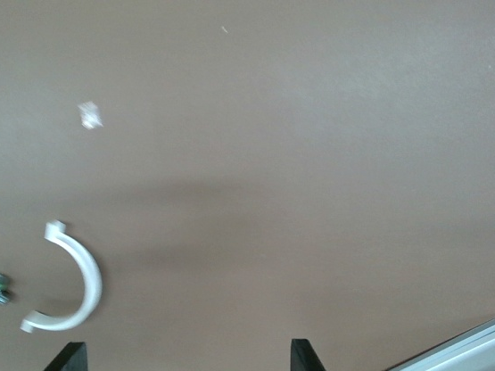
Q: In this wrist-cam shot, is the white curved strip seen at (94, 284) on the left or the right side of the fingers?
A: Left
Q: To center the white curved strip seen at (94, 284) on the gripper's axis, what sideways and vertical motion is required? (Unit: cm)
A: 17.1 cm to the left, 7.0 cm down
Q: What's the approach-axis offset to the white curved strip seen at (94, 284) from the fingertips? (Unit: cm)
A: 35.8 cm
